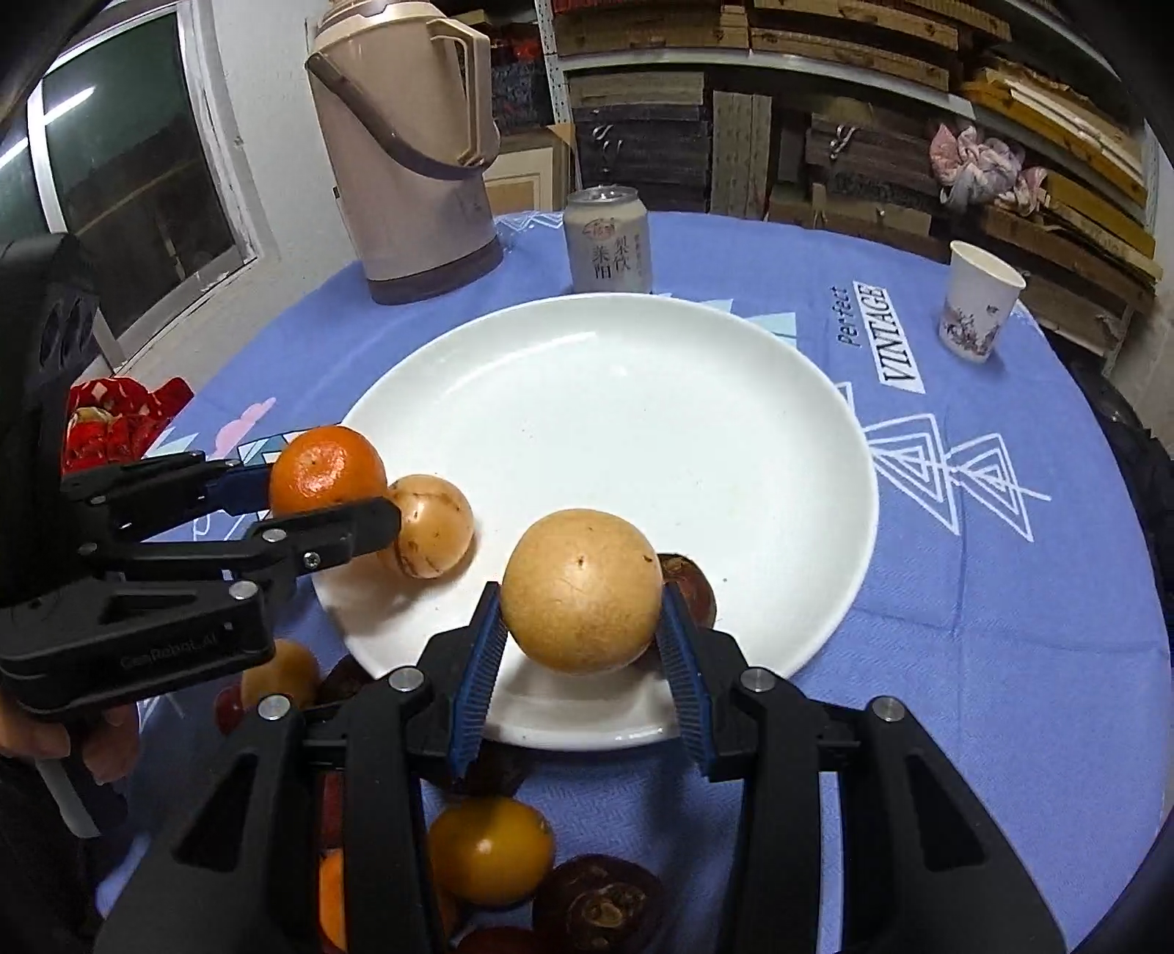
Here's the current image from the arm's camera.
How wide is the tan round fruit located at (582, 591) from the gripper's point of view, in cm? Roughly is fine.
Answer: 4 centimeters
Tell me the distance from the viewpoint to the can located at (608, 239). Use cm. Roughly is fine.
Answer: 29 centimeters
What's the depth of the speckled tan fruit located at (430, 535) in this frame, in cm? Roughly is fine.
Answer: 16 centimeters
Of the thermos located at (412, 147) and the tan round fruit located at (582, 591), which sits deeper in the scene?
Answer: The thermos
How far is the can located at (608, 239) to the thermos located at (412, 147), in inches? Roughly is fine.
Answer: 8 inches
